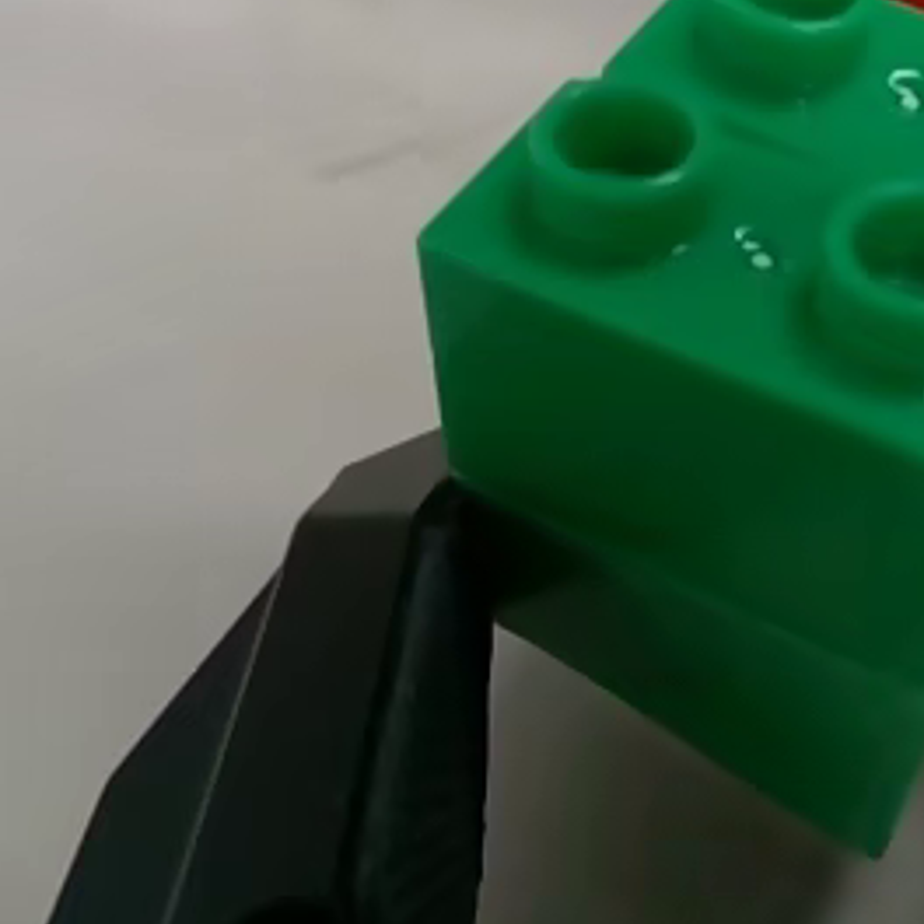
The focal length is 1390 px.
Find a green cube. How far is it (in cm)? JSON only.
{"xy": [778, 302], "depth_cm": 7.4}
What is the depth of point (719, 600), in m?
0.080
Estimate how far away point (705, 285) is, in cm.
7.4
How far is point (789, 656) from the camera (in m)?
0.080
